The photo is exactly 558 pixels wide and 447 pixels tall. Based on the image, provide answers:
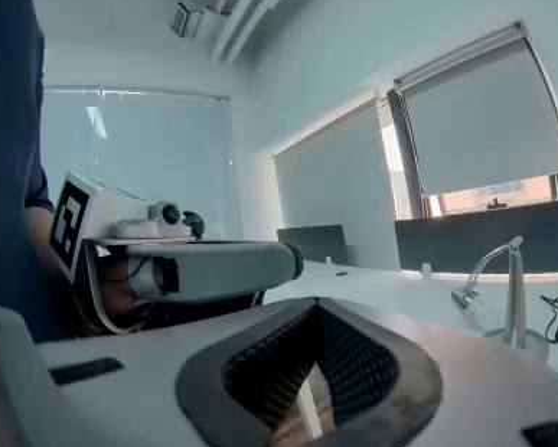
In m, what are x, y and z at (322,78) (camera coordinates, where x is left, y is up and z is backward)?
(-0.254, 0.951, -1.221)

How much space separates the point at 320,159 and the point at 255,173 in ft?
2.536

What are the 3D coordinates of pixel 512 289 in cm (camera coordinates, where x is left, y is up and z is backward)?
(-40.6, -13.7, -25.1)

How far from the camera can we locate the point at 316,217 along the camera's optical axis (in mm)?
1691

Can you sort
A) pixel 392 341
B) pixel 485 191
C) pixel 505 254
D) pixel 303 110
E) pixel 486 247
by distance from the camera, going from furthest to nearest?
pixel 303 110 > pixel 485 191 > pixel 486 247 > pixel 505 254 > pixel 392 341

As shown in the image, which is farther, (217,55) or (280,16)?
(217,55)

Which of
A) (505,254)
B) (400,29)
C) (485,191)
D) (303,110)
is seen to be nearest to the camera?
(505,254)

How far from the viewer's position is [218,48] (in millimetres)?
1685

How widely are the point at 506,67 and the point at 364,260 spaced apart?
1.322m

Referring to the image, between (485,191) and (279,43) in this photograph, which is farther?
(279,43)

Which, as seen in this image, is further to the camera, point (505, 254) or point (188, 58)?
point (188, 58)

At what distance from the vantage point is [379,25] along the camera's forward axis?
0.783 metres

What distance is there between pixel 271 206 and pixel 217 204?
1.721 ft

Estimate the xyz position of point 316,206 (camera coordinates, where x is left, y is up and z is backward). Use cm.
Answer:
(-28.9, 12.7, -167.3)

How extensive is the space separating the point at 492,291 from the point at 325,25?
1.747 meters

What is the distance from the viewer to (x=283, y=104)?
5.369 feet

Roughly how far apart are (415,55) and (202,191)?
1843 millimetres

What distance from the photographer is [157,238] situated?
165 millimetres

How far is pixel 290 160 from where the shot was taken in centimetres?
188.4

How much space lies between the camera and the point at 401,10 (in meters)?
0.660

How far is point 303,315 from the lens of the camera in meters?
0.100

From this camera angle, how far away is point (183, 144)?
1818 mm

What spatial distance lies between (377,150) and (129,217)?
1247 mm
